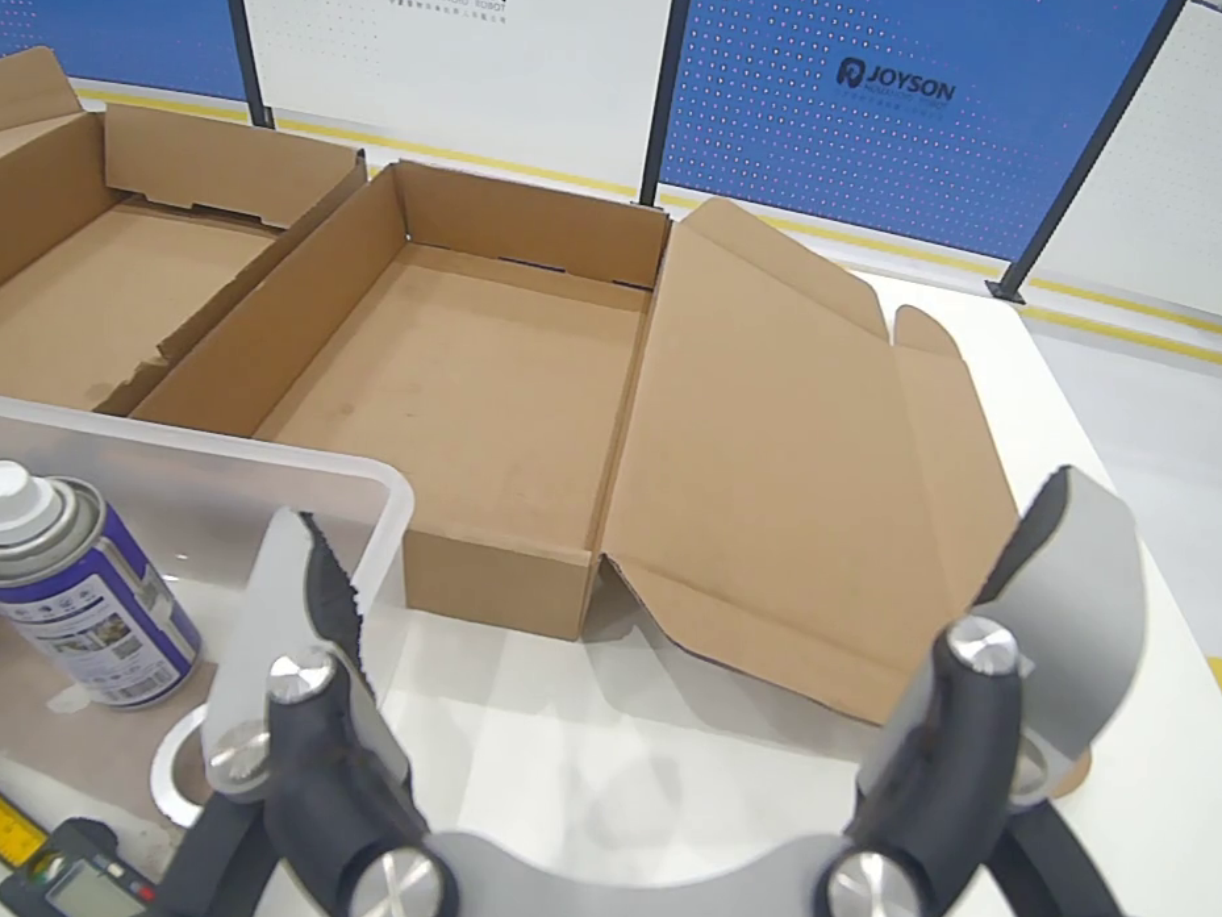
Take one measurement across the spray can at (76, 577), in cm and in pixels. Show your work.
Physical size ~ 4.3 cm
Edge pixels: (16, 627), (130, 533)
Size in the image = sqrt((130 - 16)**2 + (627 - 533)**2) = 148 px
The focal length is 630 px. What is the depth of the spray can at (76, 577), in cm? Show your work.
Distance = focal length * physical size / size in the image = 630 * 4.3 / 148 = 18.3 cm
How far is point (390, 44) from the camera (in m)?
2.103
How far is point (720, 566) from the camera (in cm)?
27.9
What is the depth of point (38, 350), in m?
0.363
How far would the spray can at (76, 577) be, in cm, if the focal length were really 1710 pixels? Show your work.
Distance = focal length * physical size / size in the image = 1710 * 4.3 / 148 = 49.7 cm
